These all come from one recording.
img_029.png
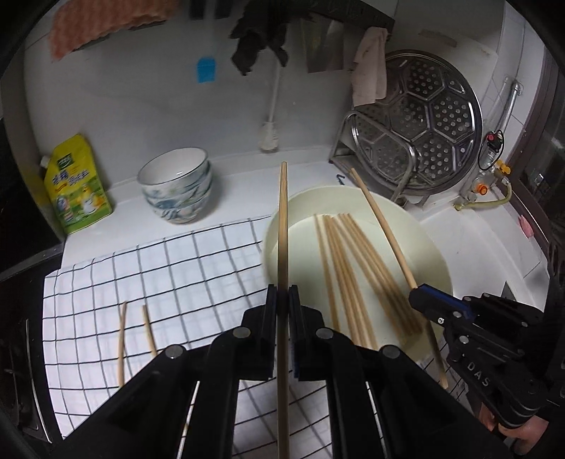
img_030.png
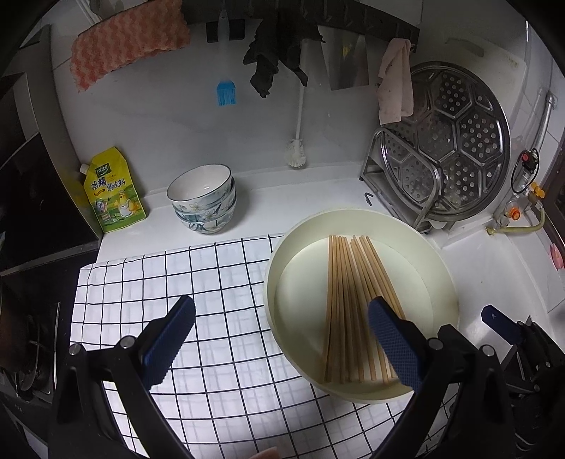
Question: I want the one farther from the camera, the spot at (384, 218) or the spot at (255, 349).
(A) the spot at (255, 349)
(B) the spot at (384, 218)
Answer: B

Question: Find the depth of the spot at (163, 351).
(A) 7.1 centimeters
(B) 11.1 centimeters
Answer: A

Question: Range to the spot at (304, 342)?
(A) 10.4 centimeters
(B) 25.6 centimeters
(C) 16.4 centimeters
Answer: B

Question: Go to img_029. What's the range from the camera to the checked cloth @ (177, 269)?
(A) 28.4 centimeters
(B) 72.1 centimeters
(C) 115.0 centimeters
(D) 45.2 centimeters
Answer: A

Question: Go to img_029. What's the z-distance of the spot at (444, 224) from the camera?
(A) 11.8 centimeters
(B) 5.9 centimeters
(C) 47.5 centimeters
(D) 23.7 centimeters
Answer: C

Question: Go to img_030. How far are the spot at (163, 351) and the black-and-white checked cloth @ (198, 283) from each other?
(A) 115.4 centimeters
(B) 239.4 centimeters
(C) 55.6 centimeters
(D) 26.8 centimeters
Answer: D

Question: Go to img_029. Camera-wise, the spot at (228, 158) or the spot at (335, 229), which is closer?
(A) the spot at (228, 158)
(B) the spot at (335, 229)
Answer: B

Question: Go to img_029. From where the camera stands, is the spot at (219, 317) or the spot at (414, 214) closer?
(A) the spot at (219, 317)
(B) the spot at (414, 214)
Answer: A

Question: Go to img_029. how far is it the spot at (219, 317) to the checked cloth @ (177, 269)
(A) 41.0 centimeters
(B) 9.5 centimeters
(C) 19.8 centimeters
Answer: B

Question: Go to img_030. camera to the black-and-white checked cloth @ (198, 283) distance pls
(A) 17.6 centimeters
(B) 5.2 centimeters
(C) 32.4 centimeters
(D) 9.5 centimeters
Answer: C

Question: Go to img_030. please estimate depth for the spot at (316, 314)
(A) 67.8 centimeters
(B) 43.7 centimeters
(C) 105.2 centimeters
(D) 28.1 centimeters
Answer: D

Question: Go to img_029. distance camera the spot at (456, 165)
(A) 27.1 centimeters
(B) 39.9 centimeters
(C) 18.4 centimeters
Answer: A

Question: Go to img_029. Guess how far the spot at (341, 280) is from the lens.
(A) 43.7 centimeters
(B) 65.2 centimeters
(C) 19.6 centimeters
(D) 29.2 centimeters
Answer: D

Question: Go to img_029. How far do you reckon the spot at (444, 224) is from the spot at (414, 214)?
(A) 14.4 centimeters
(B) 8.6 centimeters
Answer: A

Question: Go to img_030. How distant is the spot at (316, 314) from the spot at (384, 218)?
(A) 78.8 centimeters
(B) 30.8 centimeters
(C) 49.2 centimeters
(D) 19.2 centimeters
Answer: D

